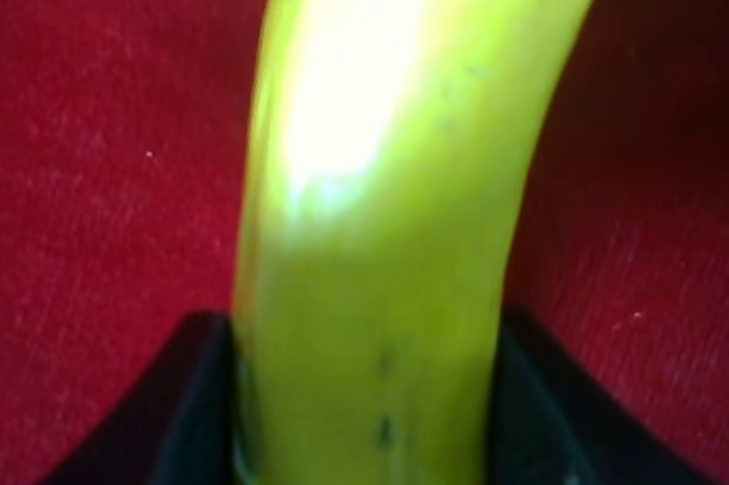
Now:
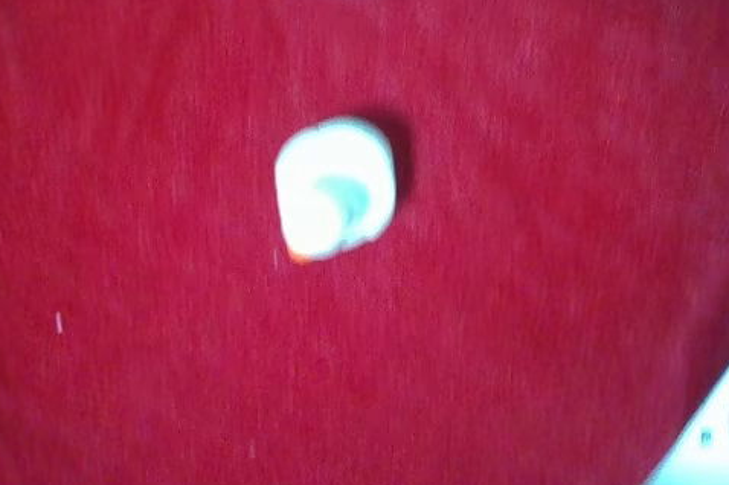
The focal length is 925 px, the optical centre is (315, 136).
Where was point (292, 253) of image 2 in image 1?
out of view
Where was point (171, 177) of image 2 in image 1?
out of view
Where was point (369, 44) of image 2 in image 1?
out of view
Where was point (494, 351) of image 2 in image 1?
out of view
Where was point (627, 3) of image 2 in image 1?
out of view
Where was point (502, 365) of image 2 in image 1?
out of view
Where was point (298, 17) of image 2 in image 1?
out of view
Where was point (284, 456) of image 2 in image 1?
out of view
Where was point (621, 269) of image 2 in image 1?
out of view
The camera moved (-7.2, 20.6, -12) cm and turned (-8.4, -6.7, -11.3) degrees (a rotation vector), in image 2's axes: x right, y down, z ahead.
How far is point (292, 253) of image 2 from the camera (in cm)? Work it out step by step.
Match in image 1: out of view, so can't triangulate
Estimated depth ≈ 38.3 cm
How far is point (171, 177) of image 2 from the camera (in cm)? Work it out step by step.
Match in image 1: out of view, so can't triangulate
Estimated depth ≈ 38.0 cm
